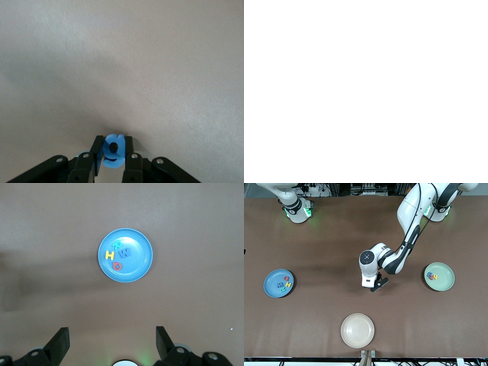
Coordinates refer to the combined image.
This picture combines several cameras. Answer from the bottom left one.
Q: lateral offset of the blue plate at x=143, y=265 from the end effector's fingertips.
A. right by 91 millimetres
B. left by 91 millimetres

A.

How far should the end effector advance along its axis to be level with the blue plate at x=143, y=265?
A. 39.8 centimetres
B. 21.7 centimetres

A.

